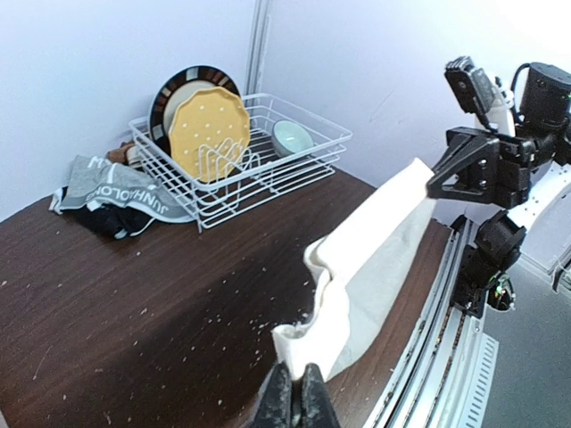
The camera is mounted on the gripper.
Input: The point at (451, 78) — depth? Tell me briefly.
Output: Roughly 23.9 cm from the viewpoint.
Input: Check: the point at (236, 165) nearer than 150 cm to camera? Answer yes or no.
Output: yes
Input: How far is the point at (176, 212) from me, looking through this camera? Tell me briefly.
Output: The depth is 51.9 cm.
